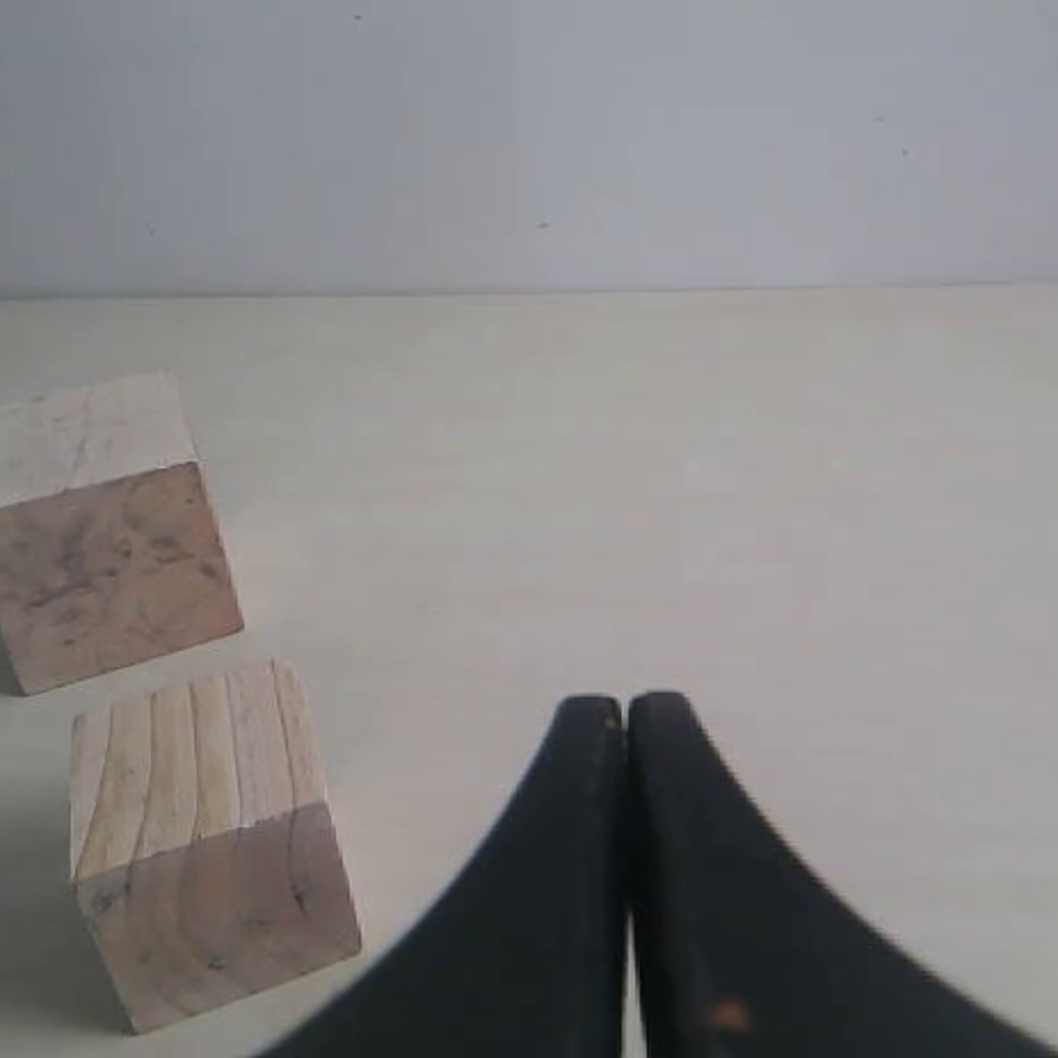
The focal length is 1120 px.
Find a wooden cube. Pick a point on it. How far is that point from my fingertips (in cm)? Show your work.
Where the fingertips would meet: at (622, 783), depth ~ 12.0 cm
Wooden cube: at (211, 887), depth ~ 28.0 cm
Forward = object depth - fingertip depth = 28.0 - 12.0 = 16.0 cm
Right of the fingertips ~ -9.9 cm
Down from the fingertips ~ 7.0 cm
Total distance = sqrt(forward**2 + right**2 + down**2) = sqrt(16.0**2 + (-9.9)**2 + 7.0**2) = 20.1 cm
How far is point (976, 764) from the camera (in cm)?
35.8
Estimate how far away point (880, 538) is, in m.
0.460
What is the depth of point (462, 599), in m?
0.437
